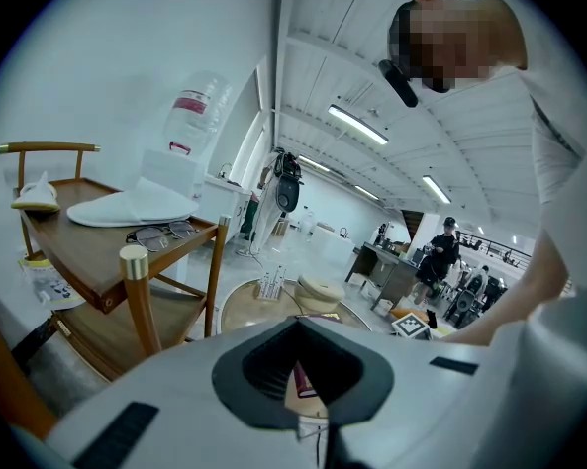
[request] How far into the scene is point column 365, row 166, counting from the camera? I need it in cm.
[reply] 440.8
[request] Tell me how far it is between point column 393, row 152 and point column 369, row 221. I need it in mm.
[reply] 2500
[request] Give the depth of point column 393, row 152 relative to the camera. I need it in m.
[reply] 3.036
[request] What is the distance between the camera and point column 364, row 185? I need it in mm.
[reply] 4936
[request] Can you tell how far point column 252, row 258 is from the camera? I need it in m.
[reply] 1.957
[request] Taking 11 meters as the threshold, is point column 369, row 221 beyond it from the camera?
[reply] no
